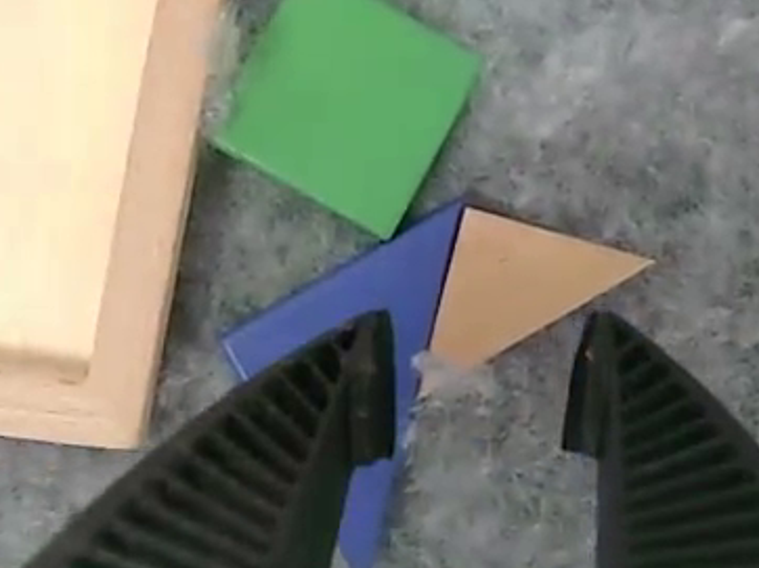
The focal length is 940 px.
The green square @ (349, 99) is roughly 36 mm across.
The photo places the dark blue triangle @ (401, 275) at a depth of 162 mm.
